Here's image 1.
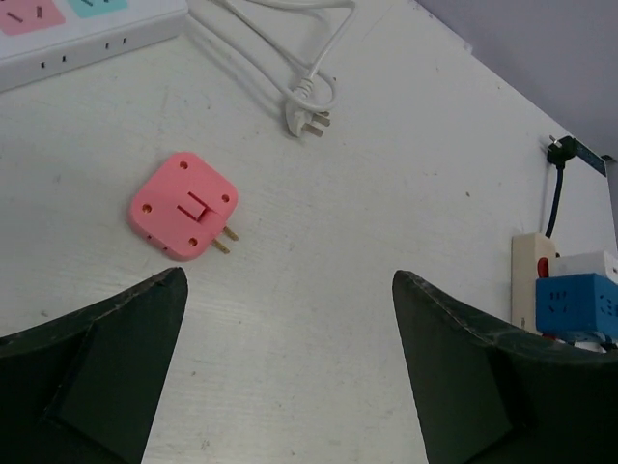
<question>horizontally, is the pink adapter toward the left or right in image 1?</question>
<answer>left</answer>
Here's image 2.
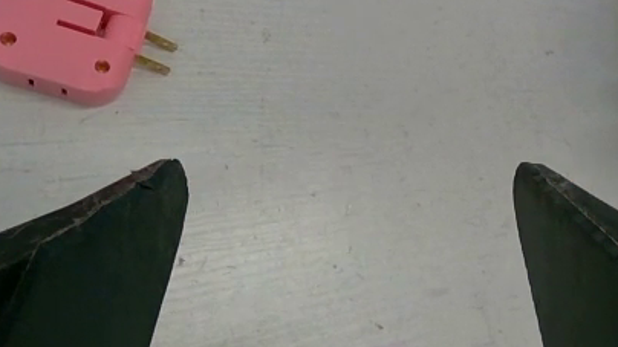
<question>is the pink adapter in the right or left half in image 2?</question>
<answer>left</answer>
